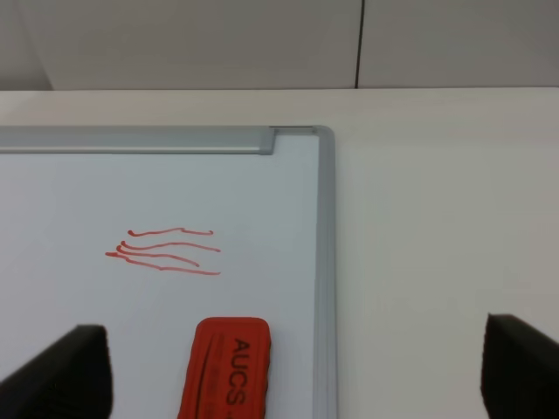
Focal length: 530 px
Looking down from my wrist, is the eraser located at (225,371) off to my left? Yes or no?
yes
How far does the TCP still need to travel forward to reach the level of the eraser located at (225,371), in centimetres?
21.3 centimetres
